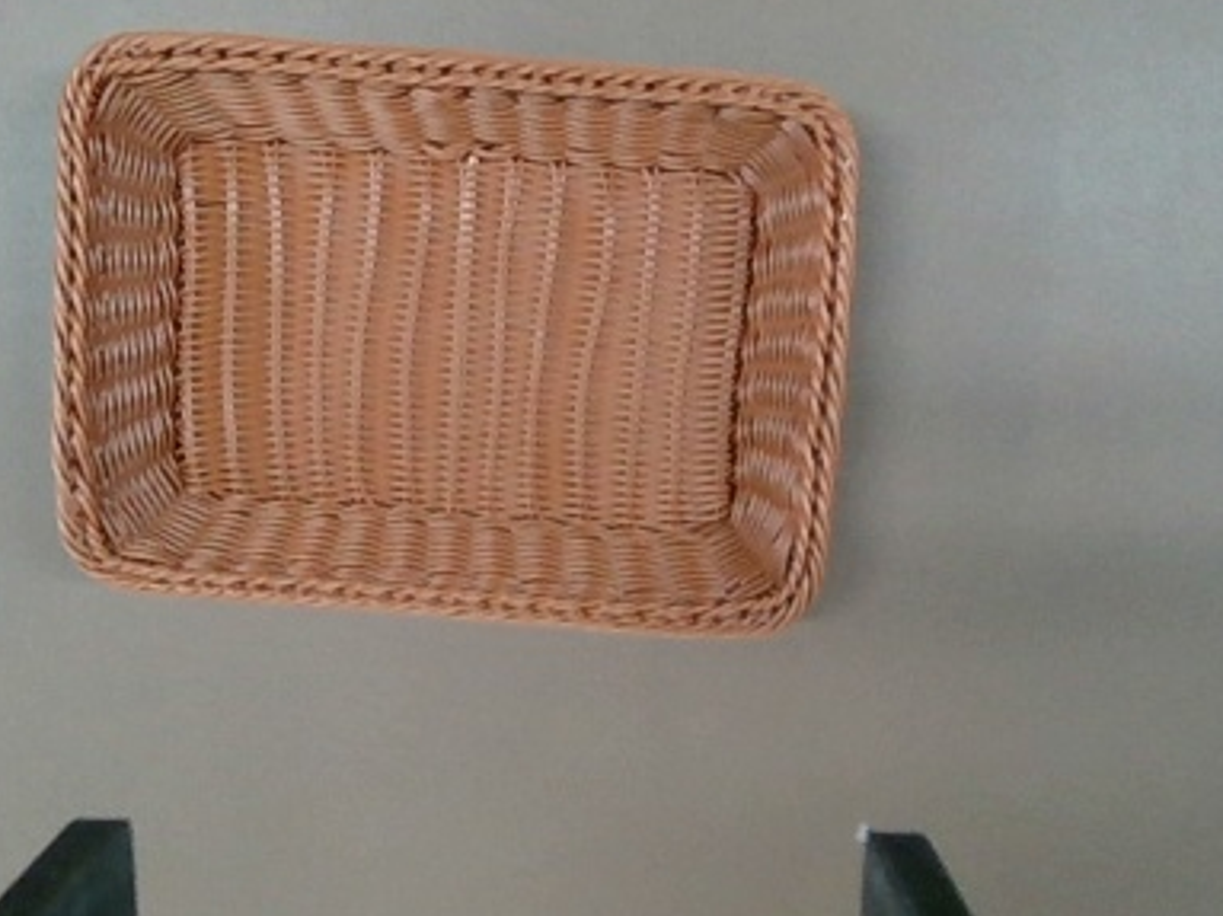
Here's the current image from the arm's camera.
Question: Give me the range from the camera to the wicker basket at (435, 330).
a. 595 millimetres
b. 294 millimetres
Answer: a. 595 millimetres

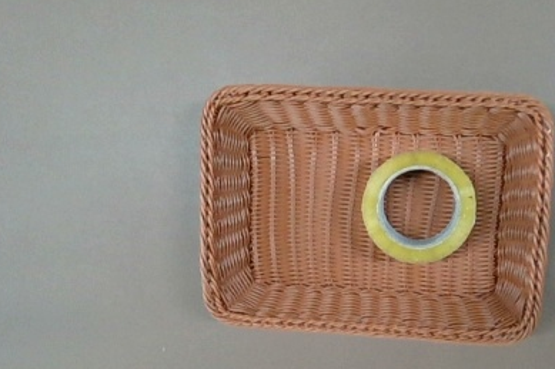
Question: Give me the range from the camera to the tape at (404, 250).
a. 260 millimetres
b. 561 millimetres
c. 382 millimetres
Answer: b. 561 millimetres

